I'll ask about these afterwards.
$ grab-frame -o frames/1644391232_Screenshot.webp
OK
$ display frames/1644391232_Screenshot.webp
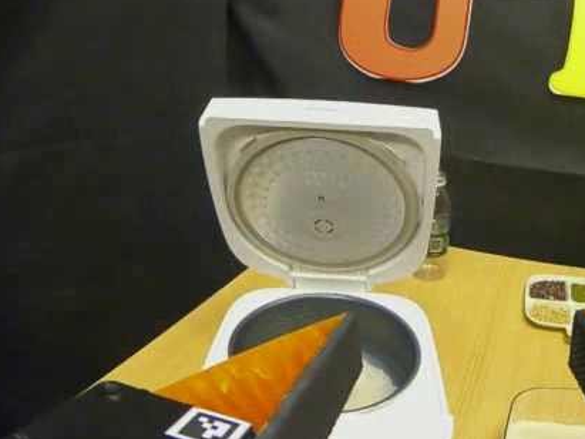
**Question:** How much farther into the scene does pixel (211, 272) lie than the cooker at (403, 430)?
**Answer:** Around 86.5 centimetres.

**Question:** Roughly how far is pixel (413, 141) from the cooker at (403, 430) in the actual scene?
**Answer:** Around 31.0 centimetres.

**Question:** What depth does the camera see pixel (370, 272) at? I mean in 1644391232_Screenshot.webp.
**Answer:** Around 56.8 centimetres.

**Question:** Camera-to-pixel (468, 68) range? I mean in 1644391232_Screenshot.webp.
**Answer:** Around 81.8 centimetres.

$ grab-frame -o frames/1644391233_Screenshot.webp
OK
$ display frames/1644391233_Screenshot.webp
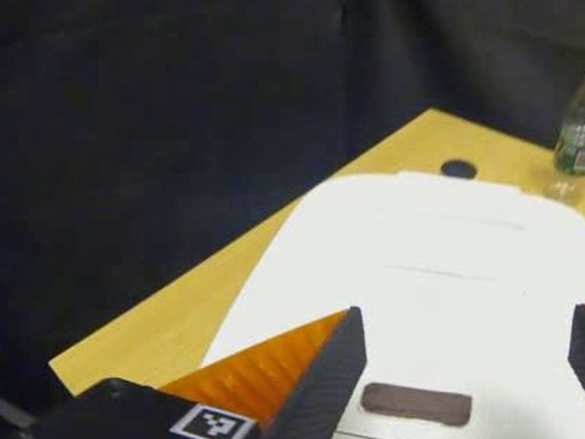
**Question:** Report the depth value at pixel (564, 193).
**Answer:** Around 56.3 centimetres.

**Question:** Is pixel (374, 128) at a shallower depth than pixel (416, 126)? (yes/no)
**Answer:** No.

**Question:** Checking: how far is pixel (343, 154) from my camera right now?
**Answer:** Around 108.7 centimetres.

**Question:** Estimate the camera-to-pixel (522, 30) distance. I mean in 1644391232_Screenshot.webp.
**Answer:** Around 72.7 centimetres.

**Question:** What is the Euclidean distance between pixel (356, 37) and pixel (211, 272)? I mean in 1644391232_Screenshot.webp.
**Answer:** Around 77.2 centimetres.

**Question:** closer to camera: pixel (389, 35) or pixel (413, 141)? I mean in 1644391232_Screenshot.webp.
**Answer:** Pixel (413, 141).

